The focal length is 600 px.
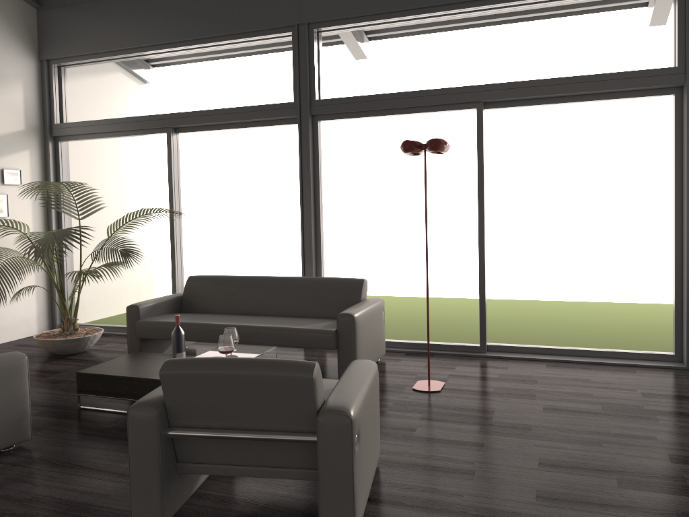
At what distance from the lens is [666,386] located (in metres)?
4.25

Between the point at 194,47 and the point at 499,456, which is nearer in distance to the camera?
the point at 499,456

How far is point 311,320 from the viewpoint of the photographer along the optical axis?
192 inches

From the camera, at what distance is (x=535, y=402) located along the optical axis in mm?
3956

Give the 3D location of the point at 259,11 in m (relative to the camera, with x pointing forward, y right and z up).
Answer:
(5.75, -0.82, 2.16)

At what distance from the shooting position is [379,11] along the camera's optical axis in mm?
5349

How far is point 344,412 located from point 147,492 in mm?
886

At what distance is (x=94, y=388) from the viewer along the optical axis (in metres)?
4.00

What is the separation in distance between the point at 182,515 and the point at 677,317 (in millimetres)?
4089

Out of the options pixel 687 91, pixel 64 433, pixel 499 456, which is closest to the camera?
pixel 499 456

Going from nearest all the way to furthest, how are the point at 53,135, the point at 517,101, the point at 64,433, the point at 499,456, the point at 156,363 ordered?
the point at 499,456
the point at 64,433
the point at 156,363
the point at 517,101
the point at 53,135

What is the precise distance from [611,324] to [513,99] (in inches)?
115

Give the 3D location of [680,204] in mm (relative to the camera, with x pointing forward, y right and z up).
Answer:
(4763, 2685, 248)

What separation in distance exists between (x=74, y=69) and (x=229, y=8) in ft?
8.31

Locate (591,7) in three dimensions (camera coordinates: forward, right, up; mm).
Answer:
(6425, 2657, 2459)

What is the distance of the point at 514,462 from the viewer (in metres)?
3.04

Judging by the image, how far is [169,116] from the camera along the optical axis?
620 cm

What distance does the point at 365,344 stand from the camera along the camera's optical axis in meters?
4.65

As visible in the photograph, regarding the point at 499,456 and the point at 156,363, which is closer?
the point at 499,456

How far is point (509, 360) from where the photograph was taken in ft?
16.6

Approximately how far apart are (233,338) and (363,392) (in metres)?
1.57

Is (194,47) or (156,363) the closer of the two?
(156,363)

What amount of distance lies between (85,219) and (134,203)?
3.03ft
